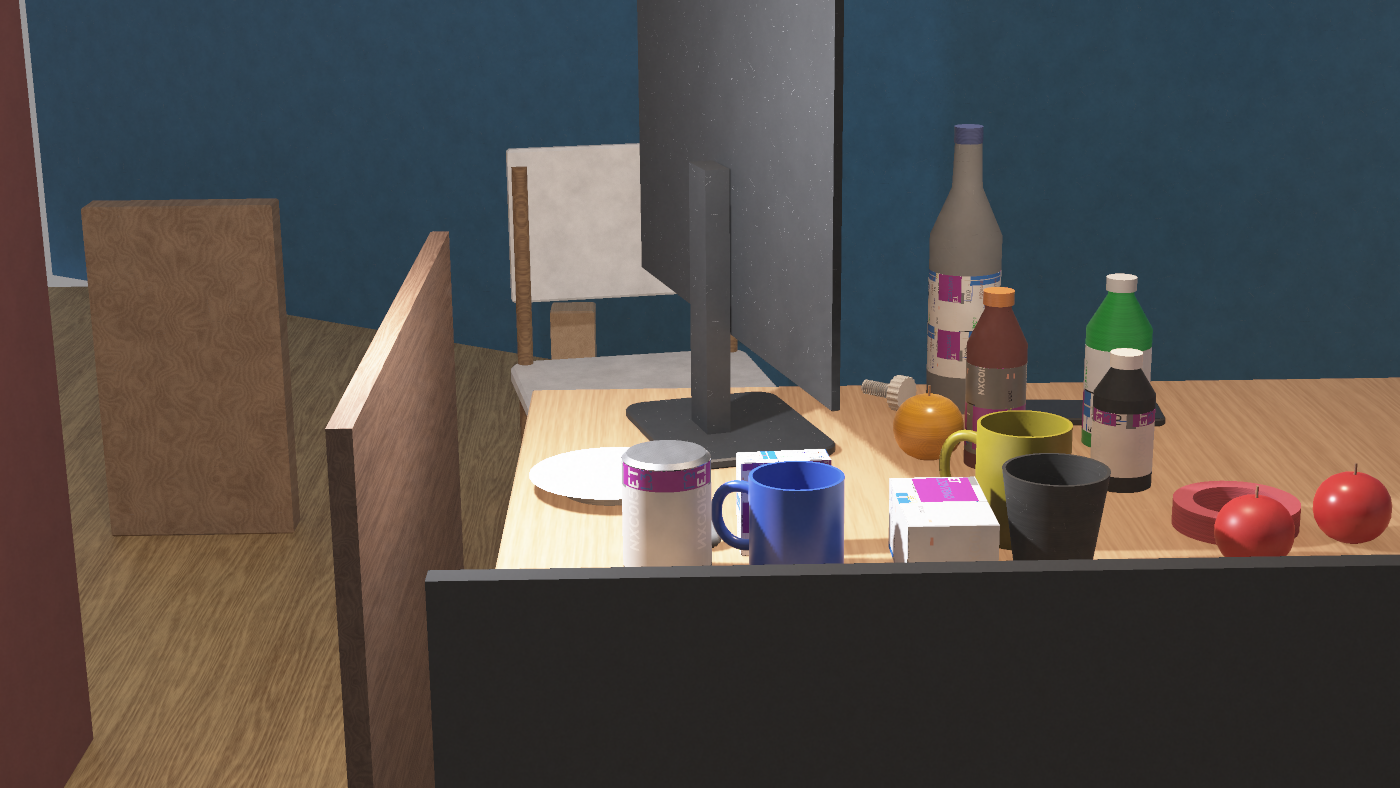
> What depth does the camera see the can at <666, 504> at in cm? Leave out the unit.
163
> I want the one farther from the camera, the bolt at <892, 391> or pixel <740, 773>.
bolt at <892, 391>
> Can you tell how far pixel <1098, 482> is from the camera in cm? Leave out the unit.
163
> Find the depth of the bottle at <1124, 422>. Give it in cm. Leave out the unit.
187
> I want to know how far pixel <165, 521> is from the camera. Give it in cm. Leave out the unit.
412
